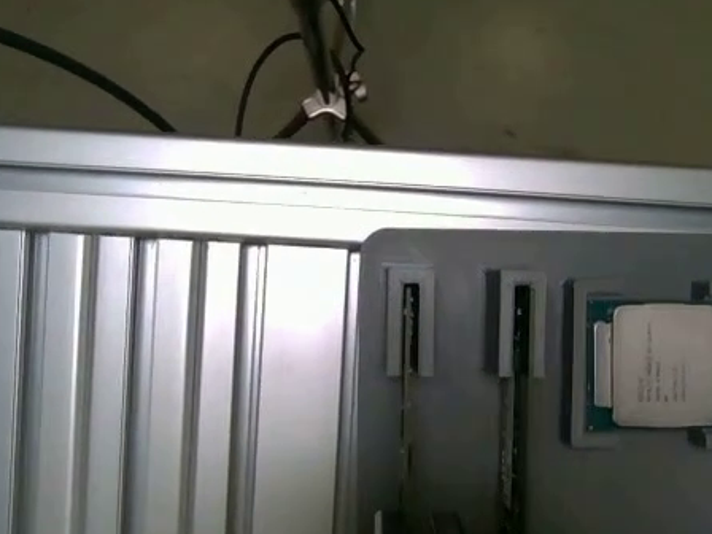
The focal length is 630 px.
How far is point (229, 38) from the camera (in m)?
1.089
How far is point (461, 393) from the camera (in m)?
0.223
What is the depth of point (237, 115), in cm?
107.9
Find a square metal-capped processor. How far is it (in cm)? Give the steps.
Position in the image: (661, 358)
Endpoints: (662, 427), (663, 300)
Size in pixels = sqrt((663 - 662)^2 + (427 - 300)^2) = 127 px
Real size ≈ 4.3 cm
Depth = focal length * real size / size in pixels = 630 * 4.3 / 127 = 21.3 cm
